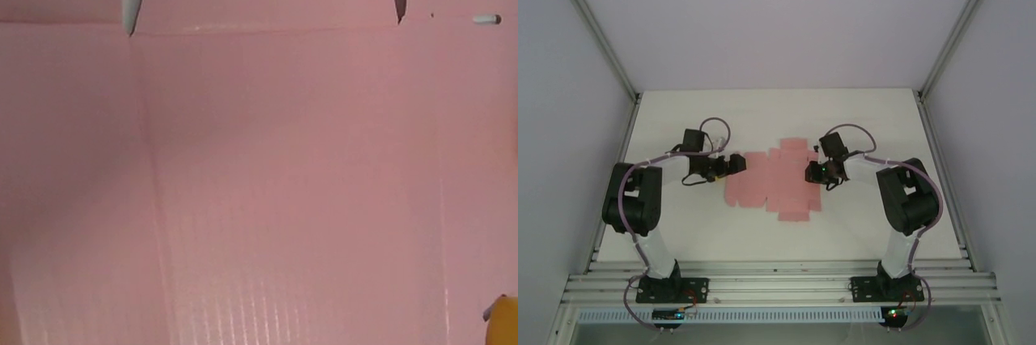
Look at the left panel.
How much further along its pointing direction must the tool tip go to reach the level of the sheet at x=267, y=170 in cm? around 4.8 cm
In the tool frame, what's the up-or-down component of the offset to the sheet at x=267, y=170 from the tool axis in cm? 0.7 cm up
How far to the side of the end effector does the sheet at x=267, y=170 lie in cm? 0.9 cm to the right
